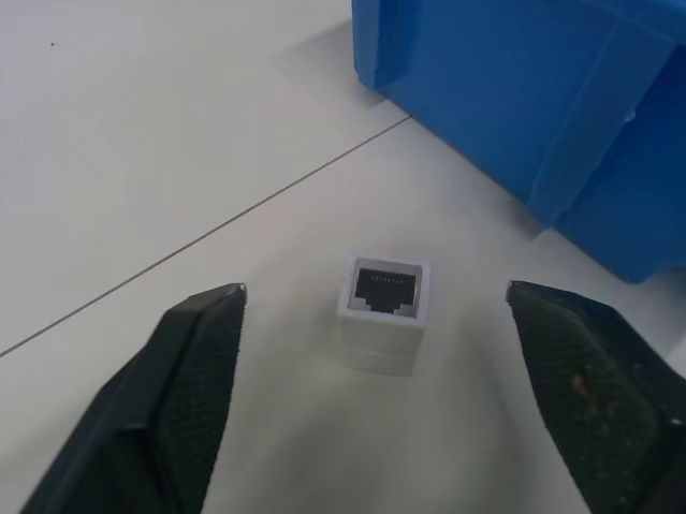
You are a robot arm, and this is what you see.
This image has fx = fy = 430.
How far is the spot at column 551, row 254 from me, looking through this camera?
13.9 cm
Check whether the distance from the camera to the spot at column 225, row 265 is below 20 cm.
yes
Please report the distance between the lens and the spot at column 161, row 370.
6.3 cm
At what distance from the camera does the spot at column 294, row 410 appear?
11.2 cm
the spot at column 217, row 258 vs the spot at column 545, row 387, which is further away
the spot at column 217, row 258
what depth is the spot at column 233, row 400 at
11.1 cm
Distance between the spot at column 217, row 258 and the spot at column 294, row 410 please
5.8 cm
